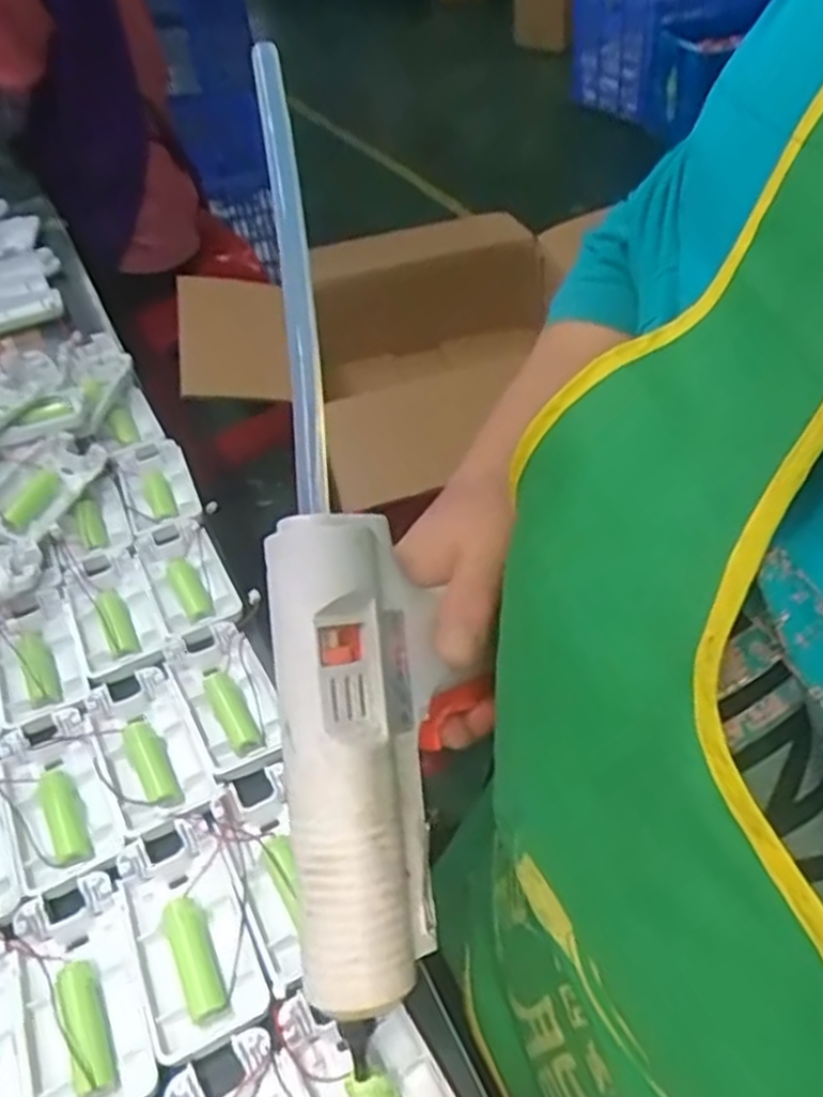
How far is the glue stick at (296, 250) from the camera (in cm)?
31.6
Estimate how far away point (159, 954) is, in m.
0.34
